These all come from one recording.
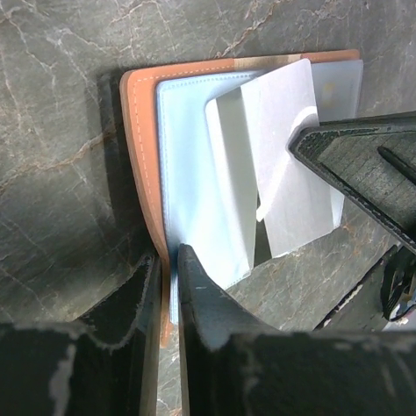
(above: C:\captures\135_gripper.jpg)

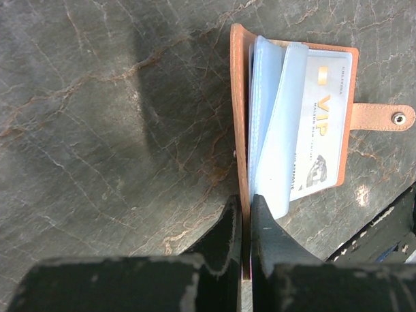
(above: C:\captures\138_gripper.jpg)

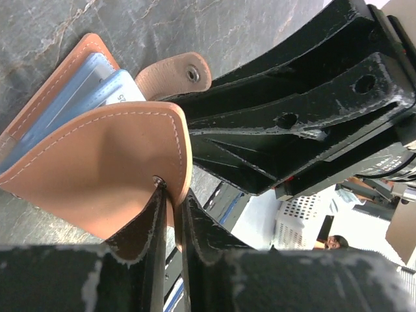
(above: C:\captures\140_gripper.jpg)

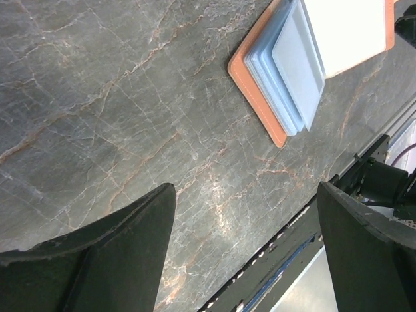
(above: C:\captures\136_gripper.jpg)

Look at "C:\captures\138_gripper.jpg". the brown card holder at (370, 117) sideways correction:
96 millimetres to the right.
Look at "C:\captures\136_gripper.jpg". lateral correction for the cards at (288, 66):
Right.
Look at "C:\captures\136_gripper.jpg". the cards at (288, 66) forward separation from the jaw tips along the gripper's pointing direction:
104 millimetres.
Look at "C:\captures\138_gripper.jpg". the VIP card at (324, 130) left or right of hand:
Right.
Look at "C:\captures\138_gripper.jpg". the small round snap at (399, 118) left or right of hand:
Right.
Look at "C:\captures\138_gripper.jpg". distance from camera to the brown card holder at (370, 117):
229 millimetres.
